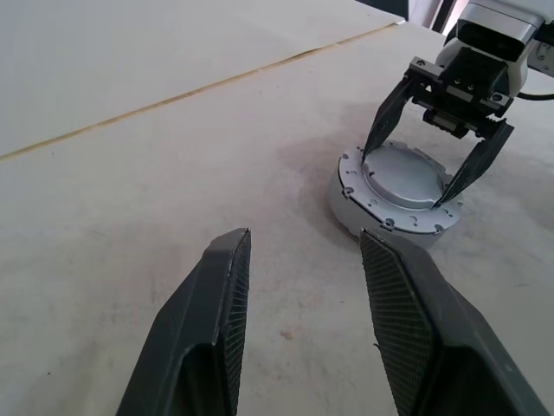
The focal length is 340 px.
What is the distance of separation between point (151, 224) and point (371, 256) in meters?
0.18

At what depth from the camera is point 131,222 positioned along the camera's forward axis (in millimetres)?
230

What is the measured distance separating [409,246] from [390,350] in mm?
24

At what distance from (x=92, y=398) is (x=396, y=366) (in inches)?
5.86

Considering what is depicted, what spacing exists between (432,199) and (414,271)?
0.19 meters

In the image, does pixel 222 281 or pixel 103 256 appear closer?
pixel 222 281

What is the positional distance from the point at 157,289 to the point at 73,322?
0.04 m

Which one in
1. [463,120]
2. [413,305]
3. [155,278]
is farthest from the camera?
[463,120]

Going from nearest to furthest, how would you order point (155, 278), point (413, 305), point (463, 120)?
point (413, 305)
point (155, 278)
point (463, 120)

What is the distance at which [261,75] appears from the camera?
0.40m

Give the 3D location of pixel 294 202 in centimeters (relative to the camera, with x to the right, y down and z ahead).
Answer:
(1.4, -0.8, 26.7)

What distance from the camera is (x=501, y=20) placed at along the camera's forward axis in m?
0.21

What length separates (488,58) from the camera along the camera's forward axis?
22.8 centimetres

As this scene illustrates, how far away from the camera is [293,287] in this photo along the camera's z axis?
21.3cm

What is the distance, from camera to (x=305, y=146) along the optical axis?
315mm

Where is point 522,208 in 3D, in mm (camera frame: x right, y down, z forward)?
(218, -5, 300)

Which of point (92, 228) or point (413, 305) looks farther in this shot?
point (92, 228)

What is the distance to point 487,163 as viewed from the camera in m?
0.24

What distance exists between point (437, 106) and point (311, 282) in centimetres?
17.1

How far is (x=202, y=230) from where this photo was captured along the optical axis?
23.4 cm

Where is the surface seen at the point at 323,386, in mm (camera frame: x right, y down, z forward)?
(24, 88, 174)

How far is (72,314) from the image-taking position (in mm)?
181

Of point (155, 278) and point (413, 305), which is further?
point (155, 278)
